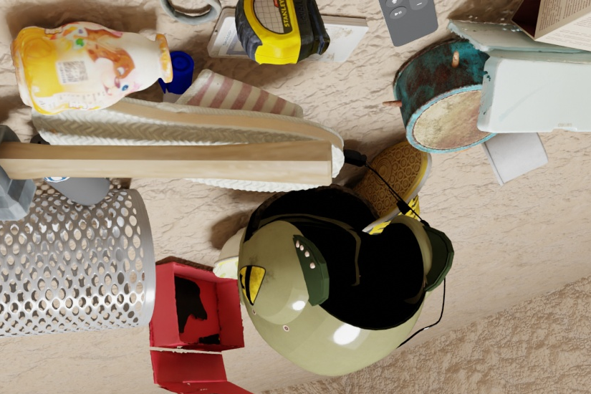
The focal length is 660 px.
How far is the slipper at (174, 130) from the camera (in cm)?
57.1
